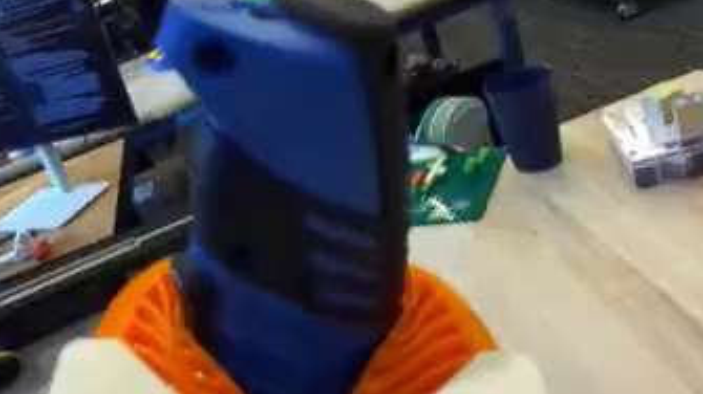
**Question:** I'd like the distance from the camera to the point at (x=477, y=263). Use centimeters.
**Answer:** 76.2 cm.

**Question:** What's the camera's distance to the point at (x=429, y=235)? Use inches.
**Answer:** 32.8 in.

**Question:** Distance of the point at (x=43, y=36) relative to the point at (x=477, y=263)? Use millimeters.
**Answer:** 1035 mm.

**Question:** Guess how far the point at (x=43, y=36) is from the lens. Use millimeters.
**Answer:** 1421 mm.

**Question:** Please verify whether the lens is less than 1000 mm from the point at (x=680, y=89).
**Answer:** Yep.

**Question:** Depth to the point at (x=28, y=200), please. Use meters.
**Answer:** 1.676 m.

